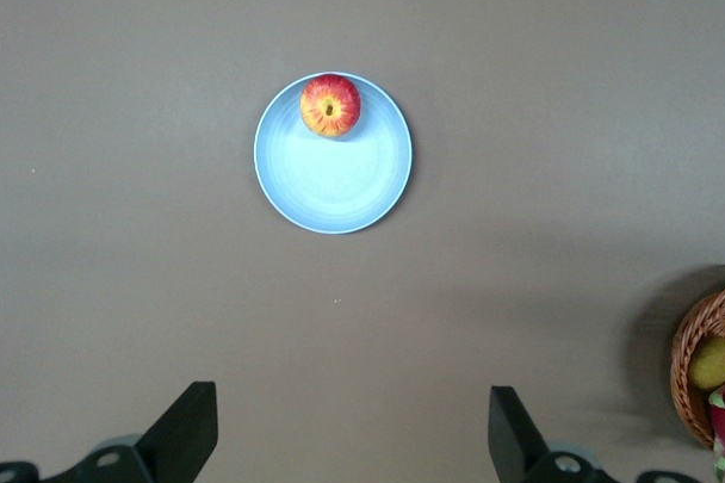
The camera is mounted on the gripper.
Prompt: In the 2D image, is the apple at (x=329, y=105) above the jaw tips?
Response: Yes

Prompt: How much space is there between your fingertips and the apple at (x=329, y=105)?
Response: Approximately 43.0 cm

